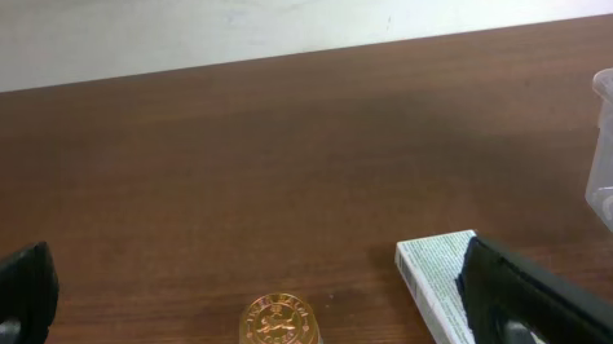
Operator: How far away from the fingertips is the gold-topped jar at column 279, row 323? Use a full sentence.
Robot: From the end effector fingertips to the gold-topped jar at column 279, row 323 it is 0.130 metres.
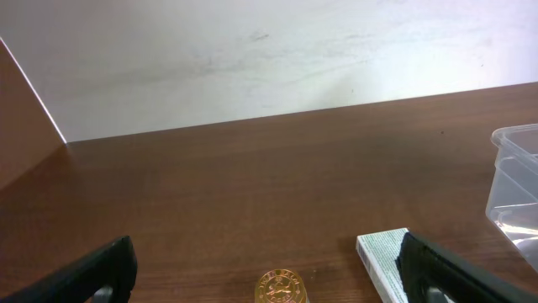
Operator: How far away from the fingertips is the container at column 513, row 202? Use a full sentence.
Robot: From the end effector fingertips to the container at column 513, row 202 it is 0.280 metres.
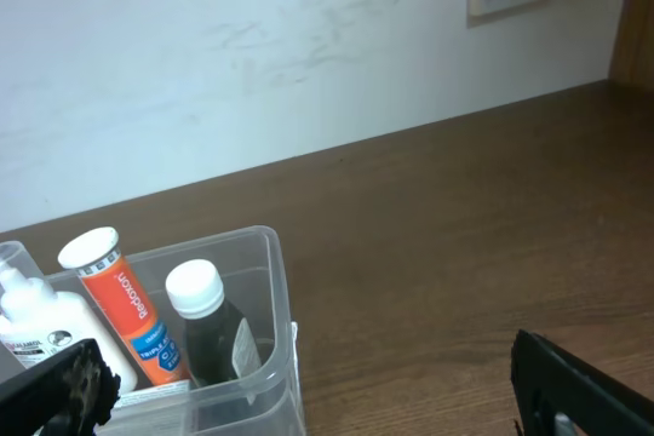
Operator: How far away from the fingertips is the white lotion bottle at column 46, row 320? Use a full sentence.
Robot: From the end effector fingertips to the white lotion bottle at column 46, row 320 it is 0.218 metres.
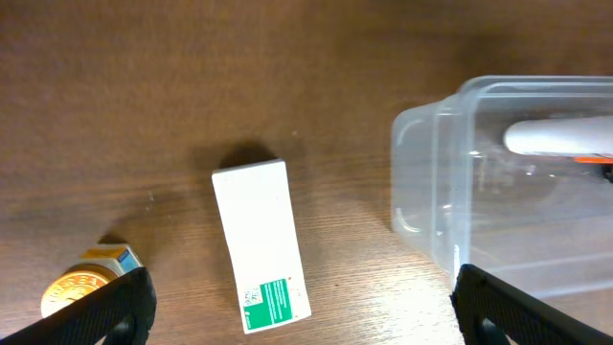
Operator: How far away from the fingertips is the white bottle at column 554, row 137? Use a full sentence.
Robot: From the end effector fingertips to the white bottle at column 554, row 137 it is 0.248 metres.
